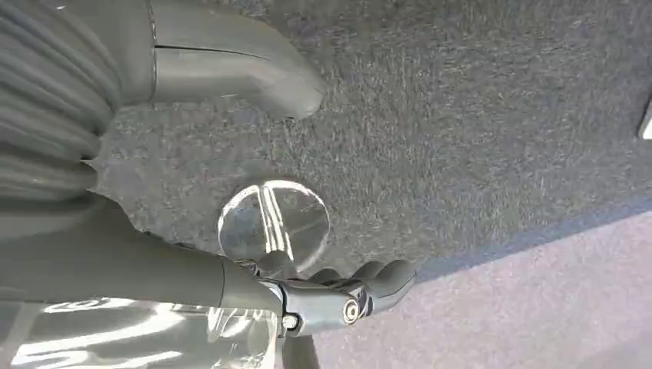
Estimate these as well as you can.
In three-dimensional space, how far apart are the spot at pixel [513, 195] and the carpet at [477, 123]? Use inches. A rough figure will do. approximately 14 in
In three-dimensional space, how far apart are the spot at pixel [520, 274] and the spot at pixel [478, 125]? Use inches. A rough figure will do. approximately 31 in
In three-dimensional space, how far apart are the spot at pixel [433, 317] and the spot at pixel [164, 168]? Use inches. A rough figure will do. approximately 46 in
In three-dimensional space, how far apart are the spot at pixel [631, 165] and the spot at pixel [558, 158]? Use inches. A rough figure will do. approximately 15 in
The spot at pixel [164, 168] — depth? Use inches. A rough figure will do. approximately 33 in
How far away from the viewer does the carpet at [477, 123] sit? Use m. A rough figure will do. approximately 1.01 m
